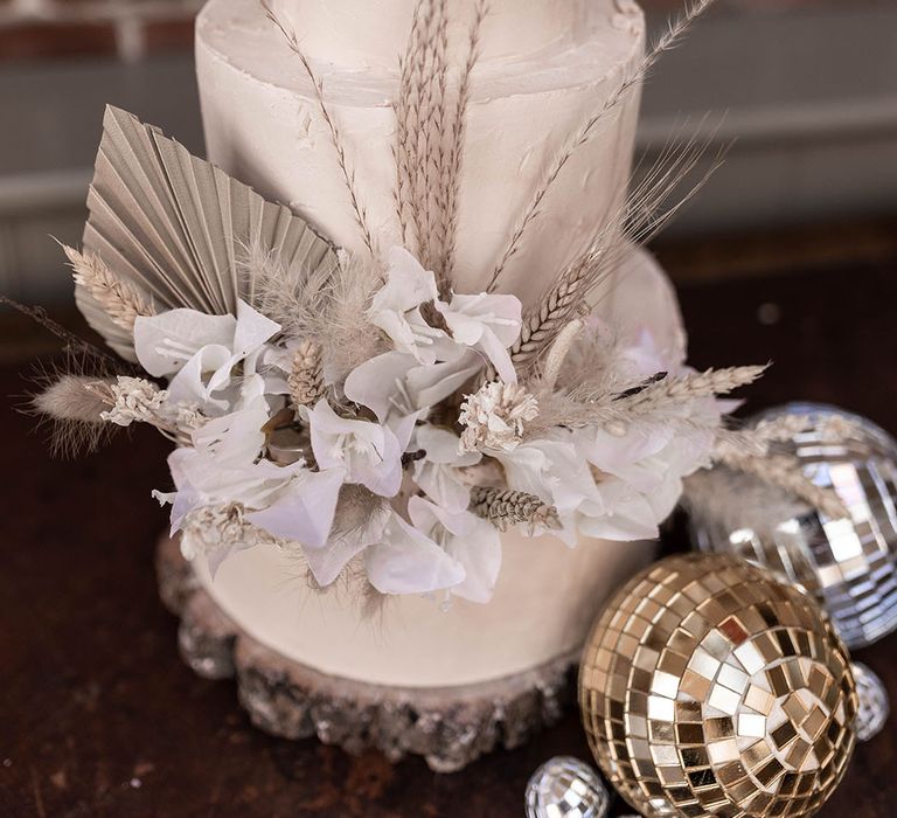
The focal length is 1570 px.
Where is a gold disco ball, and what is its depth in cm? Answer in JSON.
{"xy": [717, 692], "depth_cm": 68.8}
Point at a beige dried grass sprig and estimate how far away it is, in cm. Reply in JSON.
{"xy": [611, 245], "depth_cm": 67.5}
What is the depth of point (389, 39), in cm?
67.2
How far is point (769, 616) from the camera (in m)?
0.70
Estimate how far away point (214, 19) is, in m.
0.72
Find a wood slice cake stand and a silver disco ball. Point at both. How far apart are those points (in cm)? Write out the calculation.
Wood slice cake stand: pixel (349, 699), depth ~ 76.8 cm
Silver disco ball: pixel (806, 529), depth ~ 78.2 cm
Gap across the image ~ 24.1 cm
Depth gap = 78.2 - 76.8 = 1.4 cm
Total distance = sqrt(gap across the image**2 + depth gap**2) = sqrt(24.1**2 + 1.4**2) = 24.1 cm
